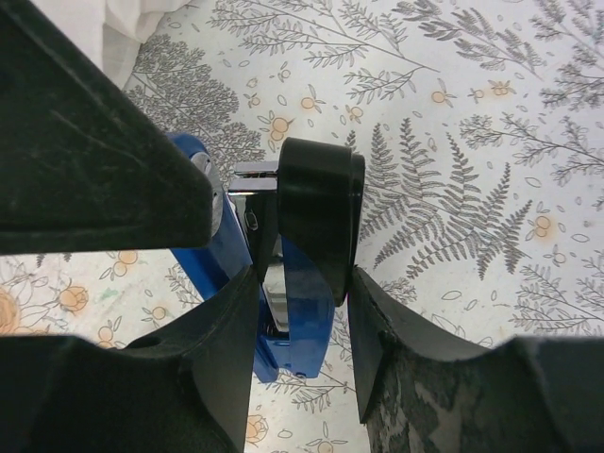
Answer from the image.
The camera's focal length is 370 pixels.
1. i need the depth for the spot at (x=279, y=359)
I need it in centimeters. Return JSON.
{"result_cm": 17.2}
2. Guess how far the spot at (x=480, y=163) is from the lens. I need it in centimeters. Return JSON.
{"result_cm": 24.0}
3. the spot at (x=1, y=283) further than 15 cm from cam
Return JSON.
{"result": true}
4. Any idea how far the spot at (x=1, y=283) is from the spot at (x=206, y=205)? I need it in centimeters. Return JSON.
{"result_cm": 25.3}
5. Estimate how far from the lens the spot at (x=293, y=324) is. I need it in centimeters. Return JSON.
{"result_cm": 14.8}
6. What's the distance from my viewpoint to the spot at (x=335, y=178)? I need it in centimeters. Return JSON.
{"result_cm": 10.5}
